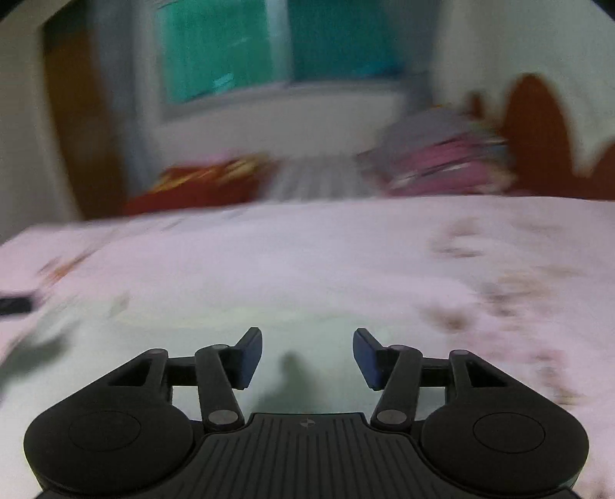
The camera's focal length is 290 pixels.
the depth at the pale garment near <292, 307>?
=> 24.1 centimetres
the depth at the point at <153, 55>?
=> 127.6 centimetres
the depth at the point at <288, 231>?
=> 34.8 centimetres
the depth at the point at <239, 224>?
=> 37.6 centimetres
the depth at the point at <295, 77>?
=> 143.7 centimetres
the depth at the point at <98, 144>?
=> 150.7 centimetres
